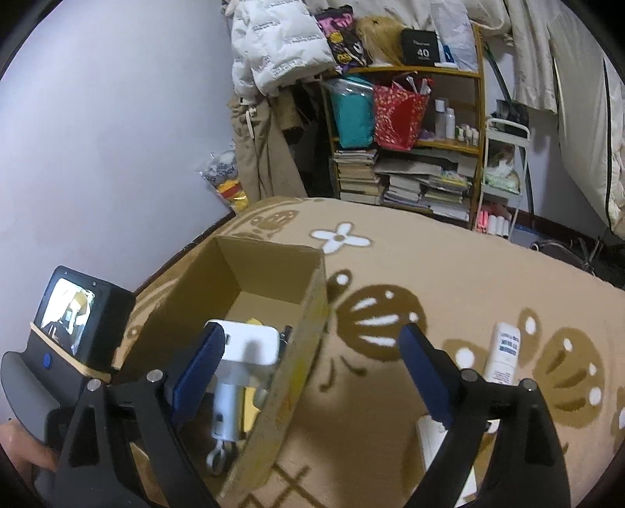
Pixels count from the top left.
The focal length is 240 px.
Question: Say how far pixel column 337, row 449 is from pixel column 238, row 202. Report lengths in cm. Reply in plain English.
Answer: I'd say 121 cm.

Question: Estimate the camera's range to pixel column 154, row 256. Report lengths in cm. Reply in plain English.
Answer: About 107 cm from the camera.

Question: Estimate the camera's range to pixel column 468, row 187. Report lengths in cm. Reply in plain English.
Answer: 87 cm from the camera.

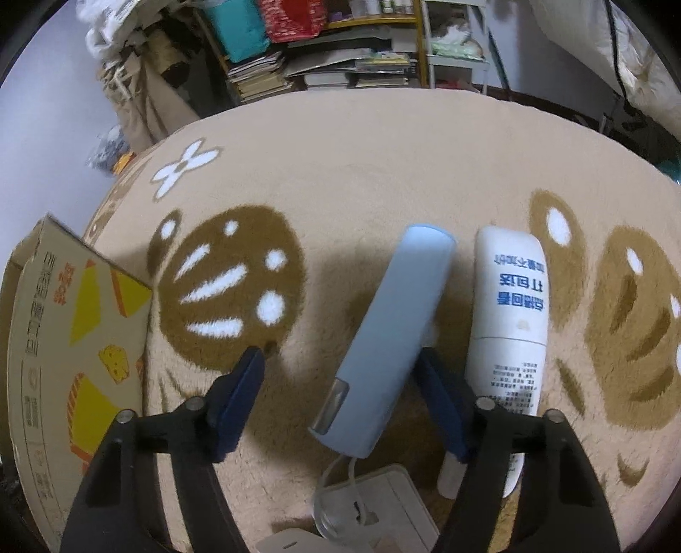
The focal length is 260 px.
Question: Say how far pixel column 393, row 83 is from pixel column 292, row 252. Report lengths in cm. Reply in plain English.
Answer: I'd say 91 cm.

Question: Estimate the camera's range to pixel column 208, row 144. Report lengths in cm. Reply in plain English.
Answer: About 25 cm from the camera.

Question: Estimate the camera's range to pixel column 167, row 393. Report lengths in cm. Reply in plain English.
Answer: 13 cm from the camera.

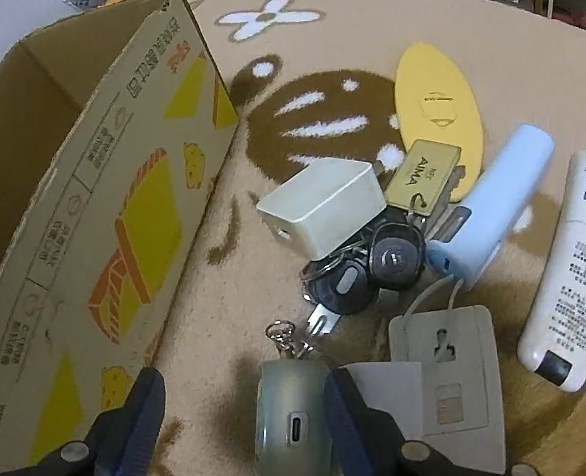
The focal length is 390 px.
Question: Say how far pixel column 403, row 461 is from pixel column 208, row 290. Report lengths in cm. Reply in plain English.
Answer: I'd say 16 cm.

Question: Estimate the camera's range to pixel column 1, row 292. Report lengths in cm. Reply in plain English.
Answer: About 10 cm from the camera.

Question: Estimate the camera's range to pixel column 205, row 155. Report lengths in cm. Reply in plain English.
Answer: 23 cm from the camera.

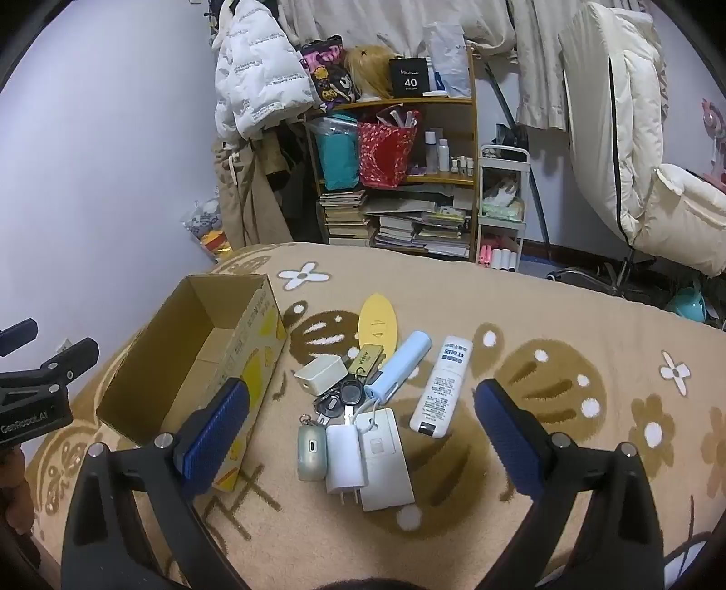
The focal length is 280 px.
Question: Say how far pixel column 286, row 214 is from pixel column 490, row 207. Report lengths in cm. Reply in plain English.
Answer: I'd say 95 cm.

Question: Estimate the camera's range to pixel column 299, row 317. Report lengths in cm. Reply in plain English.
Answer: About 44 cm from the camera.

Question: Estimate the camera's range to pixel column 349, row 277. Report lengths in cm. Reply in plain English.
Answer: 51 cm from the camera.

